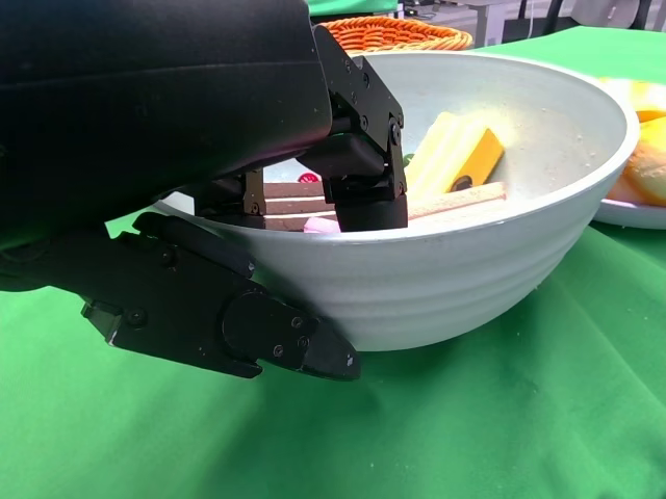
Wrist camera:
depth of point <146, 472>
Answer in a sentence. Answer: Along the camera's viewing axis, point <146, 472> is 15.3 cm out.
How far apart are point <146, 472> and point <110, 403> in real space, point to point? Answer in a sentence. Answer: distance from point <146, 472> to point <110, 403> is roughly 4.1 cm
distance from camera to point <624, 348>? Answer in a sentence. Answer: The distance from the camera to point <624, 348> is 17.6 cm.
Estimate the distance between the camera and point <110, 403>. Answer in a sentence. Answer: The distance between the camera and point <110, 403> comes out to 17.9 cm.
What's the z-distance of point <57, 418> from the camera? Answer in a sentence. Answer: The camera is separated from point <57, 418> by 17.5 cm.
